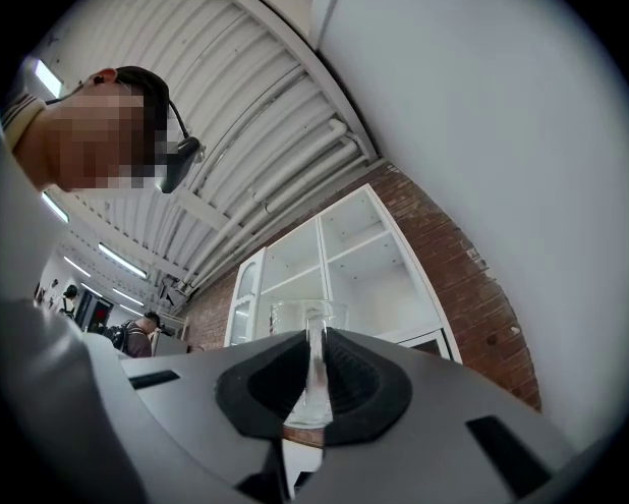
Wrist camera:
Measure pixel x=313, y=286 to pixel x=219, y=240, straight line. Use metres.

1.540

I'd like to know which is nearer the camera: pixel x=358, y=236 or pixel x=244, y=340.

pixel x=244, y=340

What's the distance to pixel x=199, y=160 from the camera position? Use metres.

0.974

